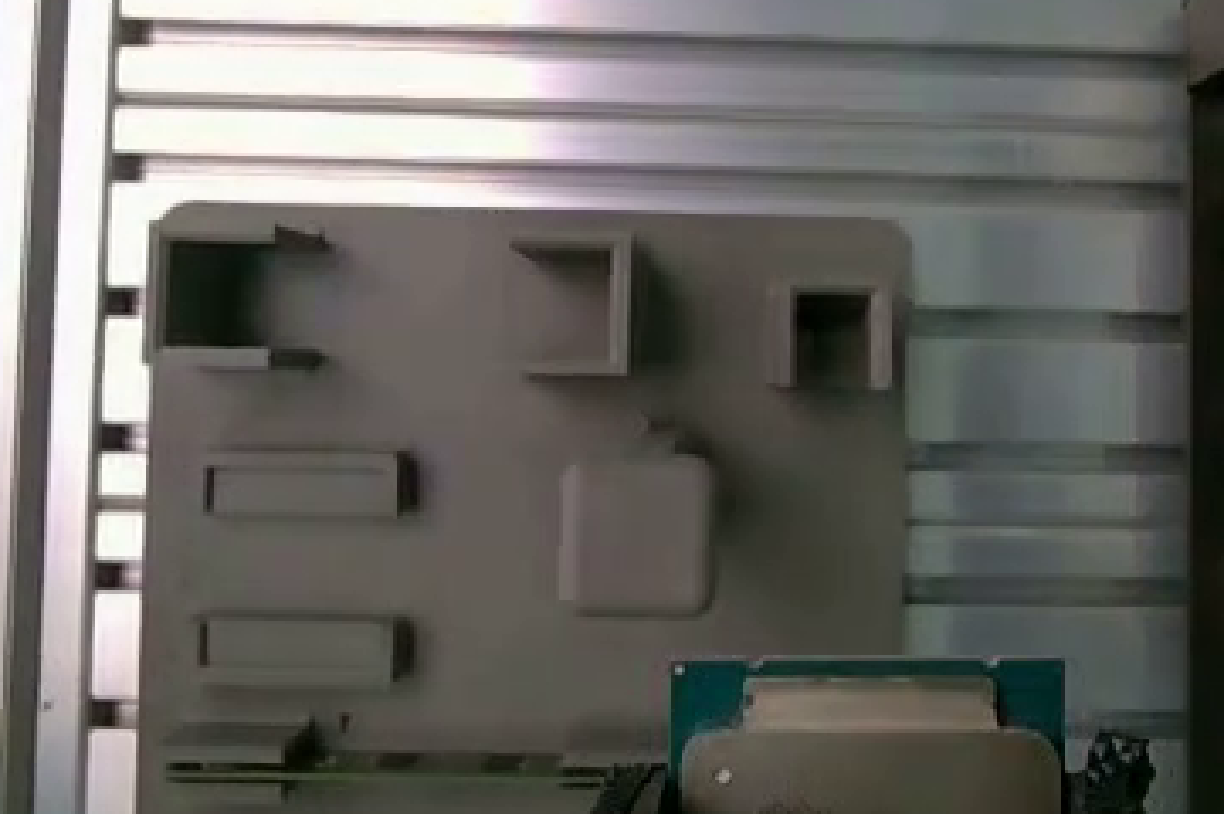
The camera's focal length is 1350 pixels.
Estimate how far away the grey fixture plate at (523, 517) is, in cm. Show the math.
True size ≈ 21.9 cm
Opposite edges: (145, 566), (908, 581)
Apparent size = sqrt((908 - 145)^2 + (581 - 566)^2) = 763 px
Distance from the camera = focal length * true size / apparent size = 1350 * 21.9 / 763 = 38.7 cm
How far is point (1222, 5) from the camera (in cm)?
36.3
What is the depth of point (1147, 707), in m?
0.400
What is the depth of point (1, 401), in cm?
38.8
